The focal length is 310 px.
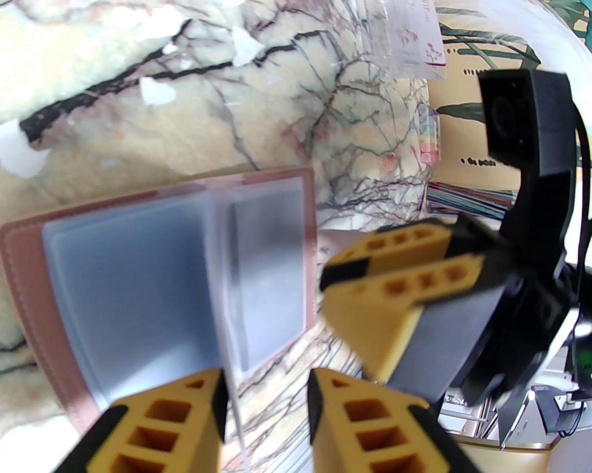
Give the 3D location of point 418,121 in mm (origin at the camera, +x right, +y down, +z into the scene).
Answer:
(229, -161, 409)

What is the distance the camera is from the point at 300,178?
0.161m

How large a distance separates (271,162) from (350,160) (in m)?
0.096

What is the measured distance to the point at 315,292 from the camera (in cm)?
18.8

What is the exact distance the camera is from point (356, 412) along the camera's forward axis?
71 mm

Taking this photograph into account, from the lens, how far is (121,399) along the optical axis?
63 millimetres

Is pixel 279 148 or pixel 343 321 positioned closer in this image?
pixel 343 321

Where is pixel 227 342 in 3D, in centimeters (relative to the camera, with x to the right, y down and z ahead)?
(-1.8, 5.1, 12.9)

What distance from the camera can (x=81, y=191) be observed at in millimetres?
84

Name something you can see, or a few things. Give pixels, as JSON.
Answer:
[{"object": "thin leaf", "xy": [231, 407]}]

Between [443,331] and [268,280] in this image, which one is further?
[268,280]

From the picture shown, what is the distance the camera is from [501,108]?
92 mm

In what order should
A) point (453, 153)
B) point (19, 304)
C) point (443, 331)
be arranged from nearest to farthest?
1. point (19, 304)
2. point (443, 331)
3. point (453, 153)

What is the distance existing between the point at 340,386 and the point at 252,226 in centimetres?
7.9

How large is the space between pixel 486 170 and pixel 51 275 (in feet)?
2.228

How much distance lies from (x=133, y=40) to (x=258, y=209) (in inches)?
3.49

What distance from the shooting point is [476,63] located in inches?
17.24

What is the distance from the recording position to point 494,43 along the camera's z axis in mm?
392
